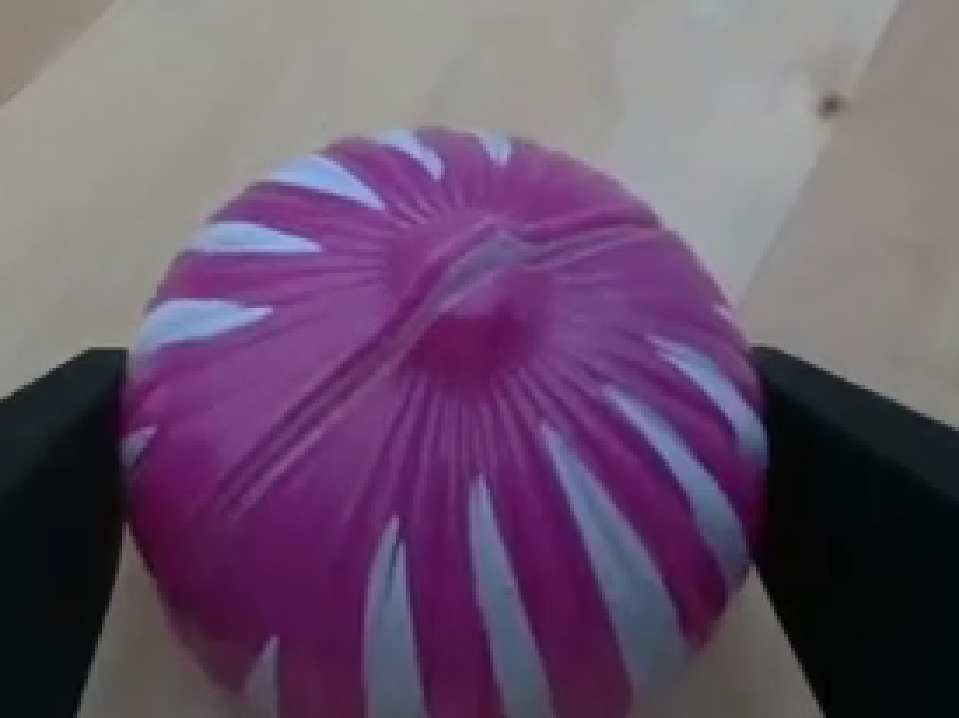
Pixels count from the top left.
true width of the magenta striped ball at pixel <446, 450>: 4.9cm
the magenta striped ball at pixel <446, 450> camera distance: 7.9cm
